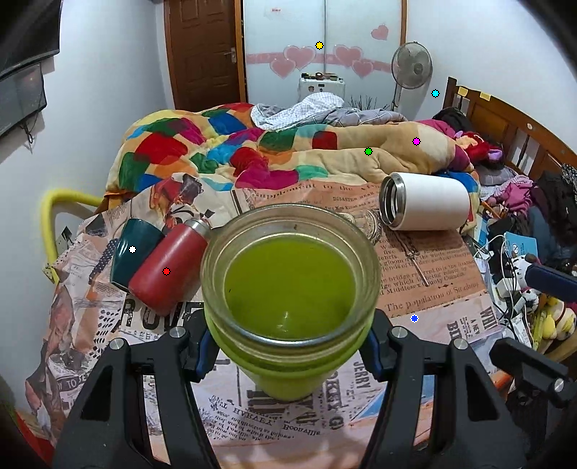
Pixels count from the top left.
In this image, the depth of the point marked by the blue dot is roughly 0.22 m.
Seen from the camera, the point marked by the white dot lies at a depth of 0.22 m.
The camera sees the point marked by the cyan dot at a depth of 1.24 m.
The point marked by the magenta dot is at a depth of 0.55 m.
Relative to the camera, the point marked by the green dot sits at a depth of 0.59 m.
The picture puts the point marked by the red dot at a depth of 0.22 m.
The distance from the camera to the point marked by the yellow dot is 1.43 m.
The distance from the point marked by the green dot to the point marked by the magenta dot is 0.16 m.
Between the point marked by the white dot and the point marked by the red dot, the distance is 0.06 m.
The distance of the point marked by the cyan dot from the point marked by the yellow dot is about 1.08 m.
